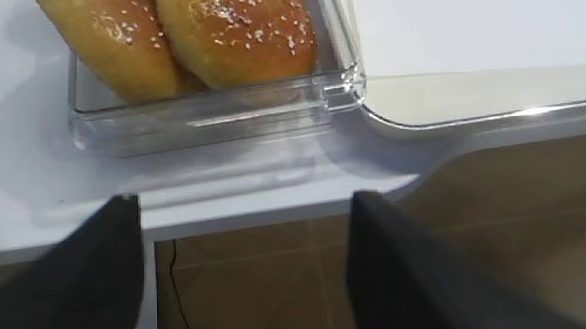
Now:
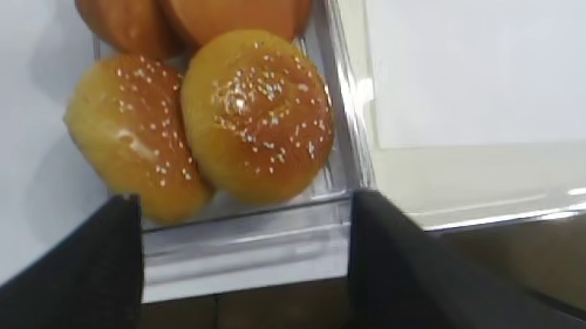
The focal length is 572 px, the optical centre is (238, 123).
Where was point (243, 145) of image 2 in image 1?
[217, 16]
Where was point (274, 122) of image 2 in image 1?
[251, 3]
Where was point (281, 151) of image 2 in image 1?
[259, 32]
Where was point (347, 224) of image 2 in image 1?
[333, 152]
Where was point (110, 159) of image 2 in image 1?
[75, 12]
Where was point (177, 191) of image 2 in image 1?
[145, 55]
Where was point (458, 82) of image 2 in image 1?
[440, 25]
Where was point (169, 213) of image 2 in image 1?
[135, 80]
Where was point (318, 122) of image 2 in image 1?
[298, 24]
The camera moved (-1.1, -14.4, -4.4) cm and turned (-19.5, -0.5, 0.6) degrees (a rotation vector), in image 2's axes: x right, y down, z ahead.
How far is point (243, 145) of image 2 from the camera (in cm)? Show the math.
In image 1: (217, 16)
Lens distortion: small
Corrected for the turn = (217, 16) rotated by (19.5, 0.5, -0.6) degrees = (217, -208)
Disparity in y = -208 - 145 = -353 px
Pixels from centre = -208 - 123 = -331 px
Depth = (focal length · move down - pixels from centre · move ahead) / disparity = (572 · (-14.4) - (-331) · (-4.4)) / (-353) = (-8236.8 - 1456.4) / (-353) = -9693.2 / (-353) = 27.5 cm
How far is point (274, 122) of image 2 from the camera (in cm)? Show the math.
In image 1: (251, 3)
Lens distortion: small
Corrected for the turn = (251, 3) rotated by (19.5, 0.5, -0.6) degrees = (256, -226)
Disparity in y = -226 - 122 = -348 px
Pixels from centre = -226 - 123 = -349 px
Depth = (focal length · move down - pixels from centre · move ahead) / disparity = (572 · (-14.4) - (-349) · (-4.4)) / (-348) = (-8236.8 - 1535.6) / (-348) = -9772.4 / (-348) = 28.1 cm
